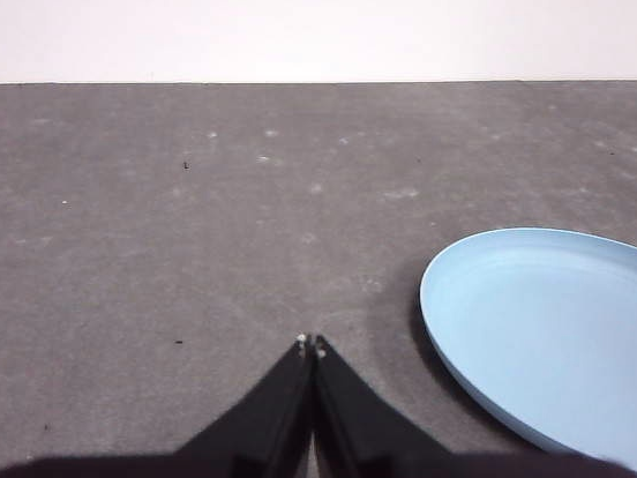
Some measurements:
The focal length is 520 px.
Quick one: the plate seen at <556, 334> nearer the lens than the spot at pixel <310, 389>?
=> no
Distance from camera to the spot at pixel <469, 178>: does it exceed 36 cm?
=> yes
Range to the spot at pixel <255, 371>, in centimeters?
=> 28.5 cm
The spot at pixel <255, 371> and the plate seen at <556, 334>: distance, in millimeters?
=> 183 mm
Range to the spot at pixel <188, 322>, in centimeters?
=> 31.5 cm
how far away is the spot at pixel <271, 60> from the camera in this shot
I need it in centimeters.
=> 74.2 cm
